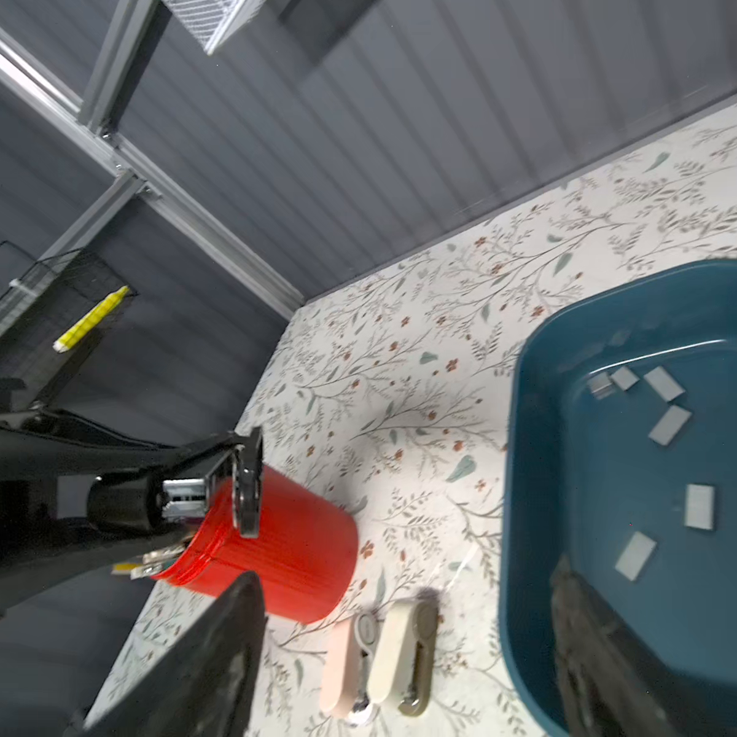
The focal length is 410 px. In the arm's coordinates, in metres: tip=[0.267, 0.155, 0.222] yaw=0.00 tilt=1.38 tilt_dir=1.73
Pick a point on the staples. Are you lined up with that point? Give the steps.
Staples: at (670, 425)
Going straight down, the gripper lands at: (667, 735)
Gap right in the image ≈ 0.069 m
Gap up in the image ≈ 0.140 m
Image right, in the arm's axes = (cos(yaw), sin(yaw)) = (cos(0.00), sin(0.00)) = (1.000, 0.000)
Image up, in the arm's axes = (-sin(yaw), cos(yaw)) = (0.000, 1.000)
Move = gap right · image right + gap up · image up = 0.069 · (1.000, 0.000) + 0.140 · (0.000, 1.000) = (0.069, 0.140) m
New position = tip + move = (0.267, 0.155) + (0.069, 0.140) = (0.336, 0.295) m
Distance to move = √(0.069² + 0.140²) = 0.156 m
Lined up (within 0.02 m)? 0.156 ≥ 0.02, so no
